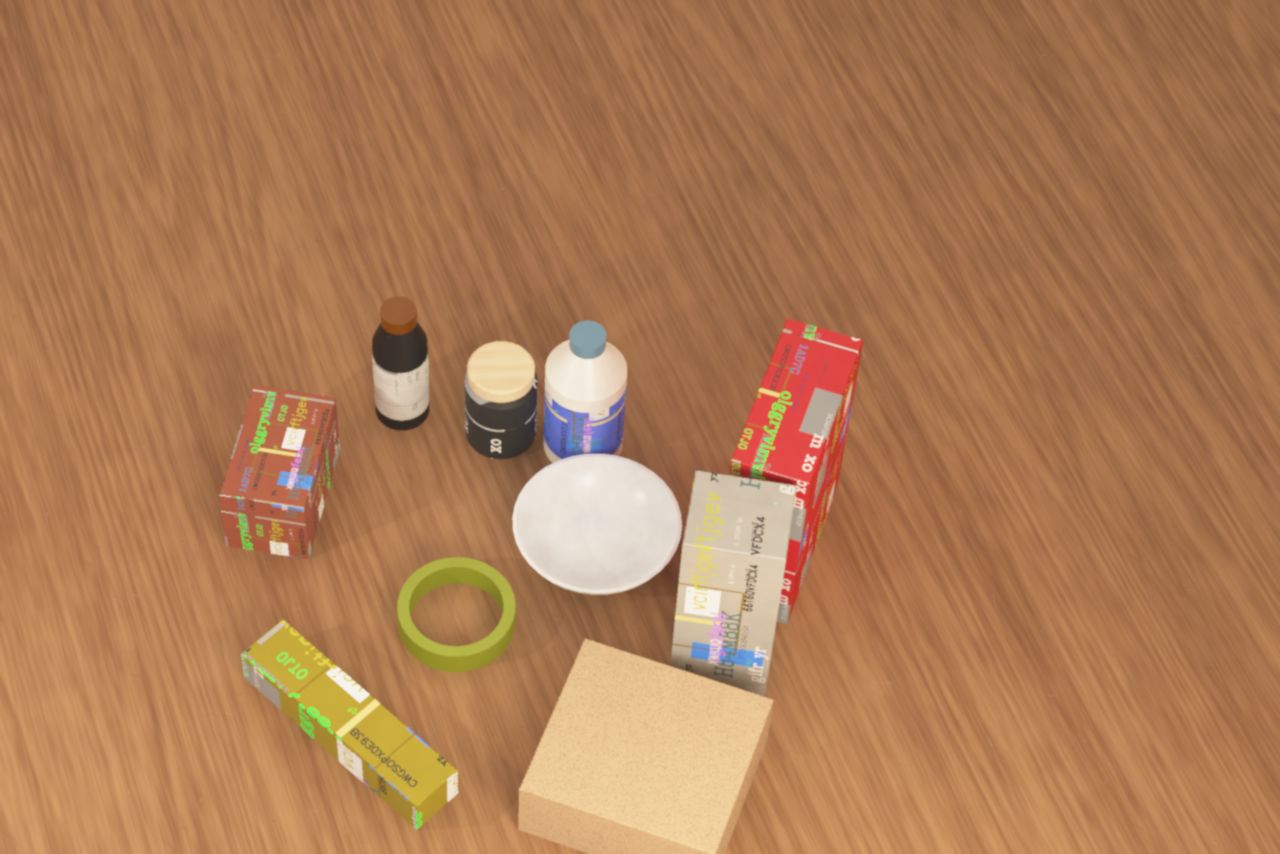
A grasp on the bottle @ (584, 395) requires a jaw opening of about 0.07 m.
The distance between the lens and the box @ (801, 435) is 2.09 m.
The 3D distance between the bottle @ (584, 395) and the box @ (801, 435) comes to 0.22 m.
